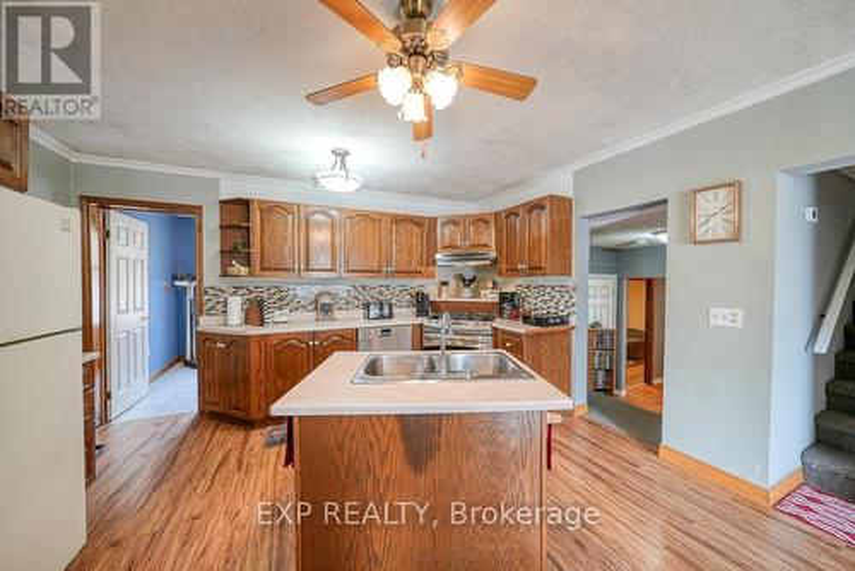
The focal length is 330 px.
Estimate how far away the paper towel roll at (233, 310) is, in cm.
331.1
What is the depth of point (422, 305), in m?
4.316
